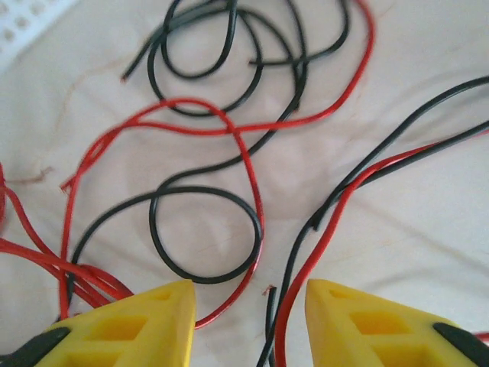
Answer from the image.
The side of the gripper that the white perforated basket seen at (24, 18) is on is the left.
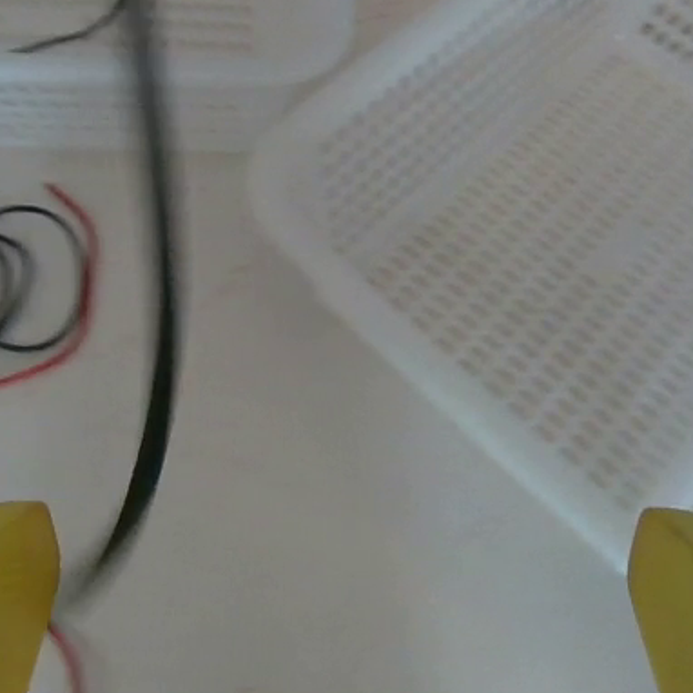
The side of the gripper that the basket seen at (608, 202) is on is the right.
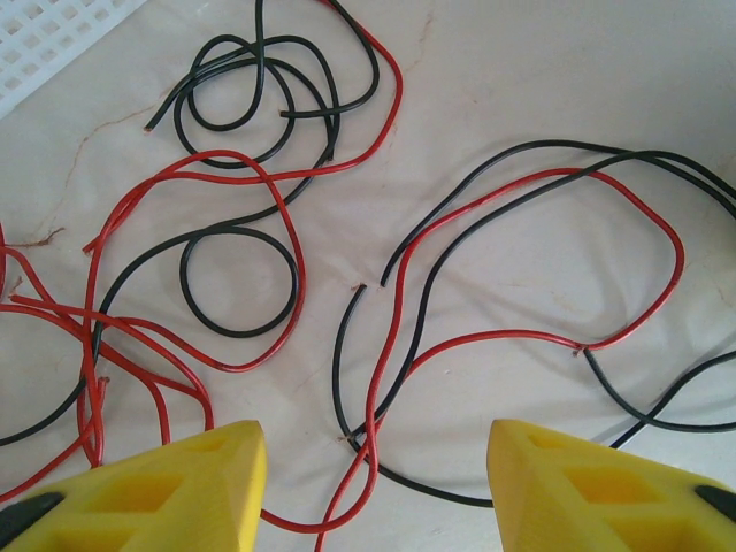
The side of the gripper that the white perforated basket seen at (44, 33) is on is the left.
